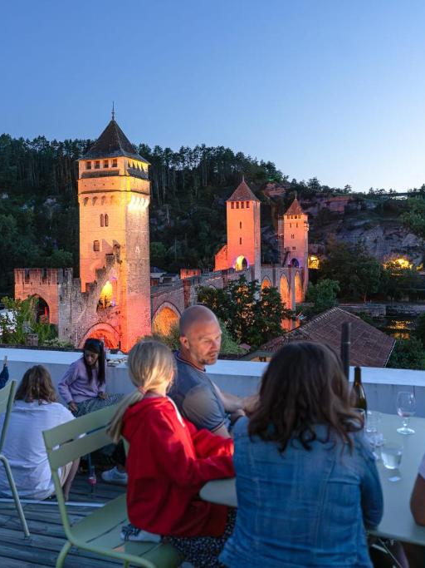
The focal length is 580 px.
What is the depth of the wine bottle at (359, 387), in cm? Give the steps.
Endpoints: (355, 366), (362, 410)
Real size ≈ 18.9 cm
Size in pixels = √((362 - 355)² + (410 - 366)²) = 45 px
Depth = focal length · real size / size in pixels = 580 · 18.9 / 45 = 243.6 cm
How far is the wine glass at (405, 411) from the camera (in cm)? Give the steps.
Endpoints: (406, 391), (406, 435)
Real size ≈ 17.7 cm
Size in pixels = 435 - 391 = 44 px
Depth = focal length · real size / size in pixels = 580 · 17.7 / 44 = 233.3 cm
